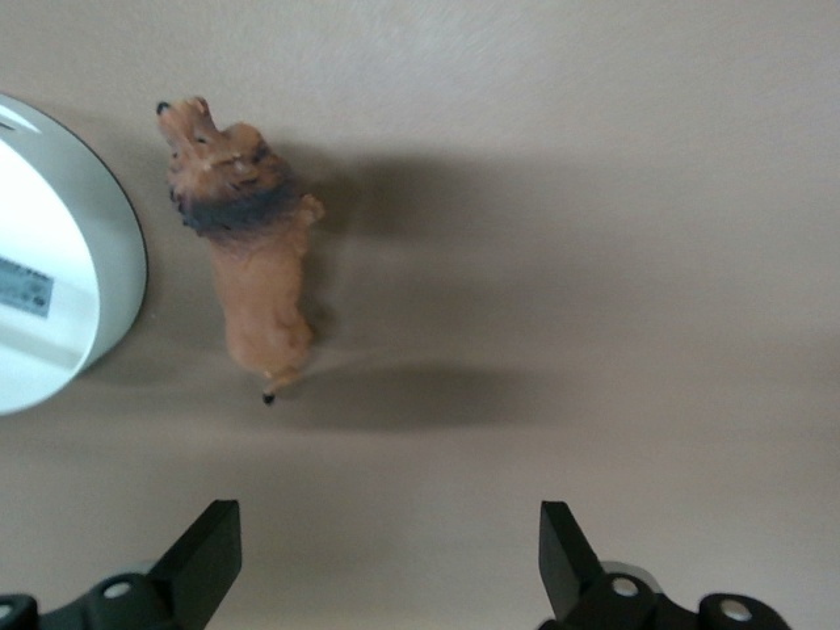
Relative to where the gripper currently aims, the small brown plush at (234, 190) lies 41 millimeters left and 99 millimeters up.
